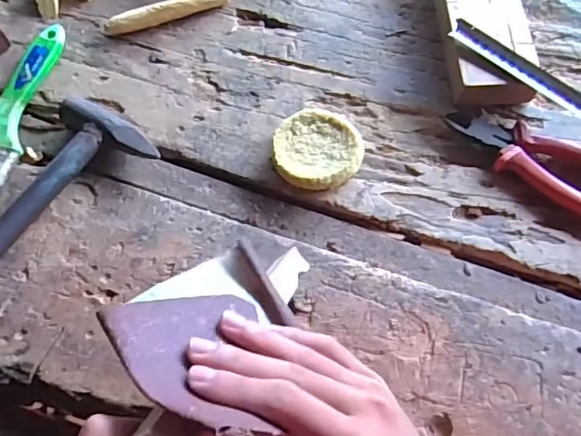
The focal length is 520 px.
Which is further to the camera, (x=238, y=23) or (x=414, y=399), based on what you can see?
(x=238, y=23)

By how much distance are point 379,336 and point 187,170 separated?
21.7cm

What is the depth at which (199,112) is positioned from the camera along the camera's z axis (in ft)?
1.577

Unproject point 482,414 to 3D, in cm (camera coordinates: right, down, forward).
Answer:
(13.7, 13.9, 36.8)

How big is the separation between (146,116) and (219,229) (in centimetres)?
13.3

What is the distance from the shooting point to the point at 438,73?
1.591ft

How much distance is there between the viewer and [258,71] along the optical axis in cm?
49.4

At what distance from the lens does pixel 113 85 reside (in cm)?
49.4

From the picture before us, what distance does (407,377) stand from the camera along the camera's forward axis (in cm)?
38.3

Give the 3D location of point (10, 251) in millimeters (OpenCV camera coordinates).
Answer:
(-216, 24, 432)

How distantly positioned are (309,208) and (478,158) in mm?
158

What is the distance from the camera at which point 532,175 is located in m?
0.427

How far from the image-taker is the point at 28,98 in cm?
48.1

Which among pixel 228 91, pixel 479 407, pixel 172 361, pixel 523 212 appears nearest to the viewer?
pixel 172 361

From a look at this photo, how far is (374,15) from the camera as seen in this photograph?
0.515 m

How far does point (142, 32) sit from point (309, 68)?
17.1cm

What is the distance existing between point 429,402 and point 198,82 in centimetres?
34.3

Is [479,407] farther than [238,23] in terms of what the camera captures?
No

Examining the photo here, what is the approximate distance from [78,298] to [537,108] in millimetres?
432

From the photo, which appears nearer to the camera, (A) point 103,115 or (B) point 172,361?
(B) point 172,361

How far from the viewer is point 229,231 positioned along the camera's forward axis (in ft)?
1.428

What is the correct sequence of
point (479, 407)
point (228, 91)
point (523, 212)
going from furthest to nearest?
point (228, 91) > point (523, 212) > point (479, 407)

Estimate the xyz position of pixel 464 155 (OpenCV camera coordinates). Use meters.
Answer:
(0.158, -0.056, 0.452)
